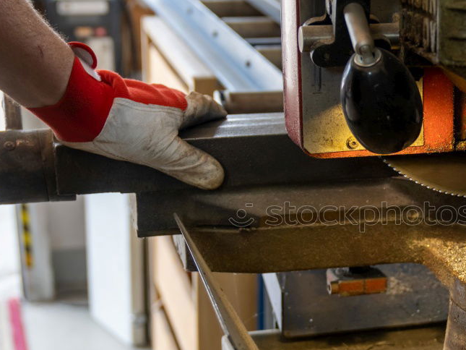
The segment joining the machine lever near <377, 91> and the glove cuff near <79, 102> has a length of 39 centimetres.
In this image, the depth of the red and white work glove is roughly 141 centimetres.
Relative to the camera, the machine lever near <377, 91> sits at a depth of 117 centimetres.
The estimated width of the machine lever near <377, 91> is 7 centimetres.
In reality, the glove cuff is 11 centimetres wide.
